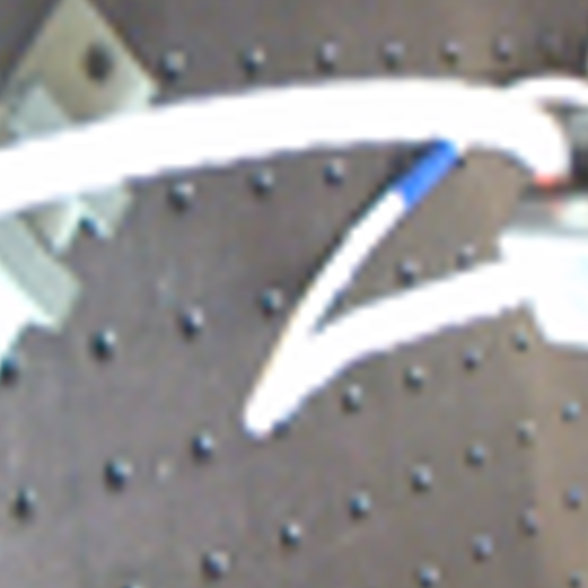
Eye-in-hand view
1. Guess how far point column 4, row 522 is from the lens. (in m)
About 0.210 m
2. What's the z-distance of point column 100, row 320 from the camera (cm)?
About 22.3 cm
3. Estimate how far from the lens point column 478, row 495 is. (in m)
About 0.300 m
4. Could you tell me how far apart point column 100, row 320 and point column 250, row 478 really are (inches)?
About 2.1 in
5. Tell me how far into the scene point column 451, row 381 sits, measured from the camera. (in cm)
About 29.2 cm
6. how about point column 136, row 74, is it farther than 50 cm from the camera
No
